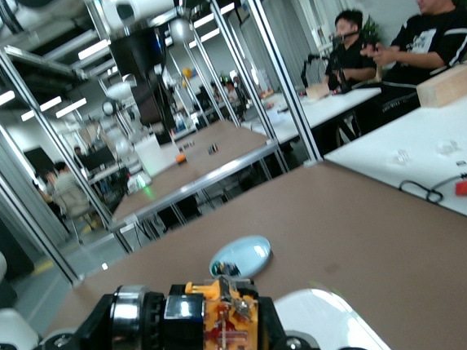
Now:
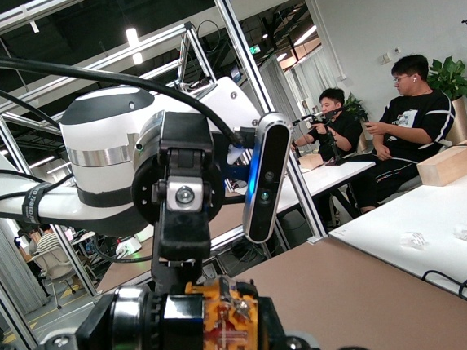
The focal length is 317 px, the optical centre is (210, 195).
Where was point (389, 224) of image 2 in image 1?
[381, 145]
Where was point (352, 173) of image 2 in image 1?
[357, 101]
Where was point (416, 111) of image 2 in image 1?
[434, 31]
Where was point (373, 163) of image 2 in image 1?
[379, 90]
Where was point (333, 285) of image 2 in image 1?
[321, 199]
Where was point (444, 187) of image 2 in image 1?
[441, 108]
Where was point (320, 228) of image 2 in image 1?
[316, 152]
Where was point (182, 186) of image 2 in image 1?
moved
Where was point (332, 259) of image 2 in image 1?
[323, 179]
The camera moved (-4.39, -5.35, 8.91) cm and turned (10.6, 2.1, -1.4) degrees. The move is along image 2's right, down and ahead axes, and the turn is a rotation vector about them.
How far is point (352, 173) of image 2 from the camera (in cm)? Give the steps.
In image 1: (357, 101)
Lens distortion: small
Without the rotation = (357, 101) rotated by (-10.6, -2.1, 1.4) degrees = (340, 166)
Disparity in x = 340 − 352 = -12 px
Pixels from centre = 340 − 210 = 130 px
Depth = (focal length × move right − pixels from centre × move ahead) ÷ disparity = (317 × (-4.39) − 130 × 8.91) ÷ (-12) = (-1391.63 − 1158.3) ÷ (-12) = -2549.93 ÷ (-12) = 212.5 cm
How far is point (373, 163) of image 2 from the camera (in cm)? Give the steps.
In image 1: (379, 90)
Lens distortion: small
Without the rotation = (379, 90) rotated by (-10.6, -2.1, 1.4) degrees = (360, 157)
Disparity in x = 360 − 373 = -13 px
Pixels from centre = 360 − 210 = 150 px
Depth = (focal length × move right − pixels from centre × move ahead) ÷ disparity = (317 × (-4.39) − 150 × 8.91) ÷ (-13) = (-1391.63 − 1336.5) ÷ (-13) = -2728.13 ÷ (-13) = 209.9 cm
